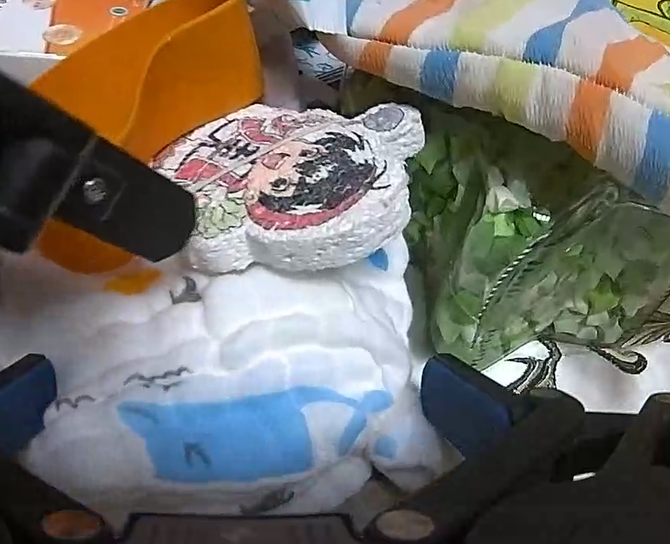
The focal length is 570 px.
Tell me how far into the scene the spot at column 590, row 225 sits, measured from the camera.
Close to 158 millimetres.
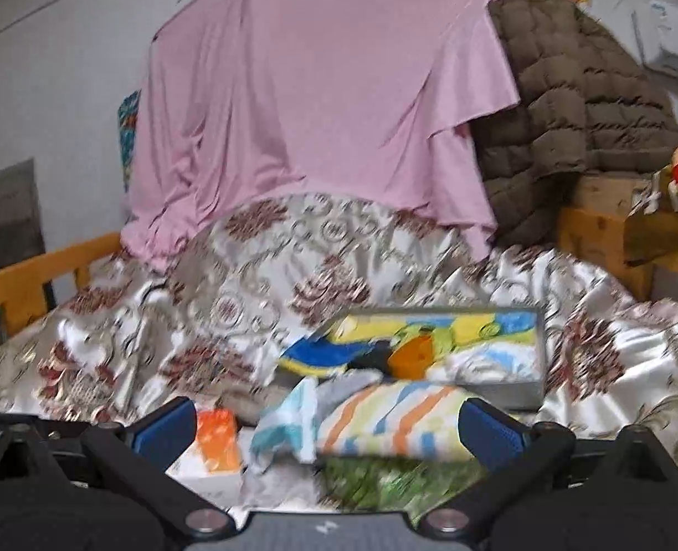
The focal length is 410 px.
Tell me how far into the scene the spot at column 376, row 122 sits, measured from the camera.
Close to 1206 millimetres.
